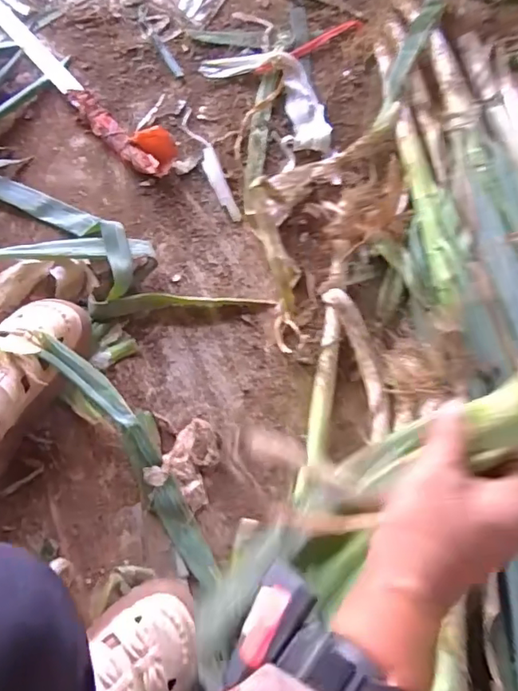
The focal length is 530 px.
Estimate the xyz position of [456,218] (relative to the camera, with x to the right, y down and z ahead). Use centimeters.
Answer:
(24.7, -17.6, 71.9)

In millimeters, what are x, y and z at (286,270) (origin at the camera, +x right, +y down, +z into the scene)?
(30, -109, 712)

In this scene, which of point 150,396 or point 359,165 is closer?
point 150,396

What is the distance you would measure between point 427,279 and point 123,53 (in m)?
0.576

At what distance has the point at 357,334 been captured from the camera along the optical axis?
68.9 centimetres

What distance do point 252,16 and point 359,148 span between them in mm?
311

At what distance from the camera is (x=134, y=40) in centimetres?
77.6

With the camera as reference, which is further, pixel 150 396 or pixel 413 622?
pixel 150 396

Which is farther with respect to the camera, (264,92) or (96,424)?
(264,92)

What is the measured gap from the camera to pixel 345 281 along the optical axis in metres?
0.707

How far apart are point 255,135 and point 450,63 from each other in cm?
30.3

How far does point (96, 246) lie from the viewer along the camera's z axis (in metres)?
0.655

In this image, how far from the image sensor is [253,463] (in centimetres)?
67.2

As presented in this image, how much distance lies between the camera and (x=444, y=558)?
1.016ft

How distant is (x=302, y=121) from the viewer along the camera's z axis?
2.540 ft

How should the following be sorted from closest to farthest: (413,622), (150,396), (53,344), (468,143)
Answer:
(413,622) → (53,344) → (150,396) → (468,143)

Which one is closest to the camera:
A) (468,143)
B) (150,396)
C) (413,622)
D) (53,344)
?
(413,622)

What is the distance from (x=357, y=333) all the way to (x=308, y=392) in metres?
0.096

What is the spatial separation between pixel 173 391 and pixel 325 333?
0.203 m

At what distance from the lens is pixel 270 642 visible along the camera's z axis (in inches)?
12.82

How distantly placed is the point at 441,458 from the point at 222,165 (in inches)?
21.40

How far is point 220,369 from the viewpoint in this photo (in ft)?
2.256

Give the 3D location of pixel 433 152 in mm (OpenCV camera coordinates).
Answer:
(237, -280, 754)
